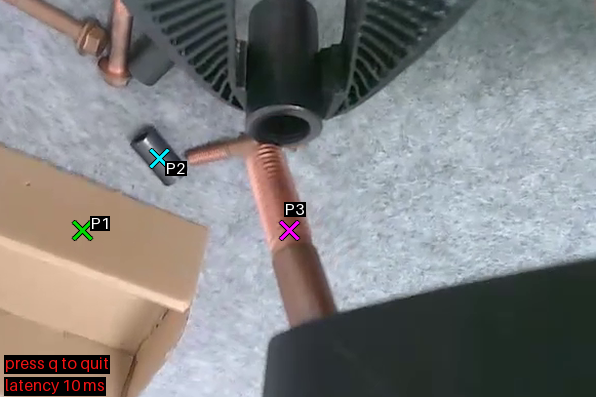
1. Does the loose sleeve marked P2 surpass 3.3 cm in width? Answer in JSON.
{"estimate": false}
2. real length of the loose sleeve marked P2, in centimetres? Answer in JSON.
{"estimate_cm": 3.6}
